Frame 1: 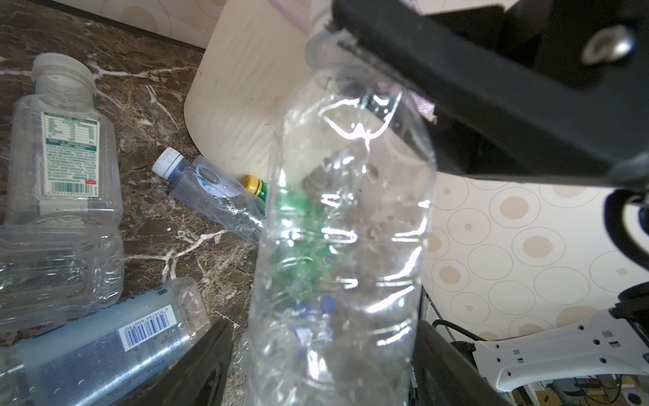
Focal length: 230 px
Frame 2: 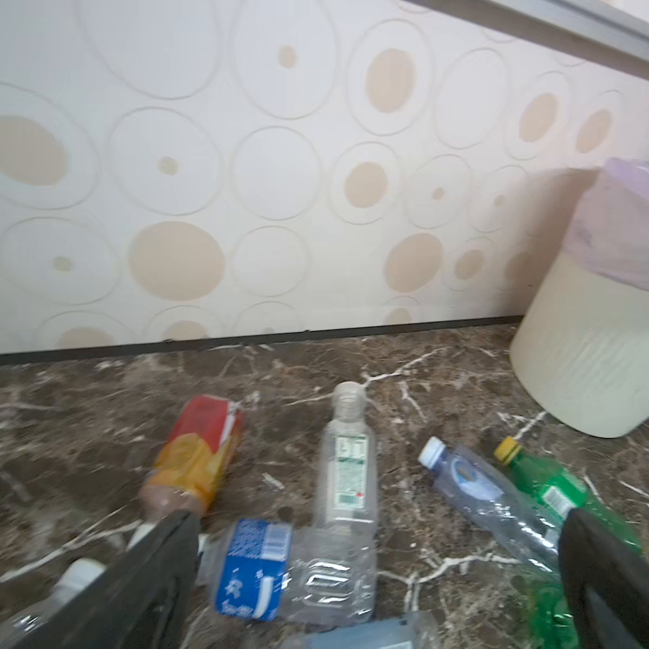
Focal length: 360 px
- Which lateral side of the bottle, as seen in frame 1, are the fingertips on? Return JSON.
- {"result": "right"}
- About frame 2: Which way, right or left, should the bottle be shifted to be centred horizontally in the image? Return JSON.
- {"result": "left"}
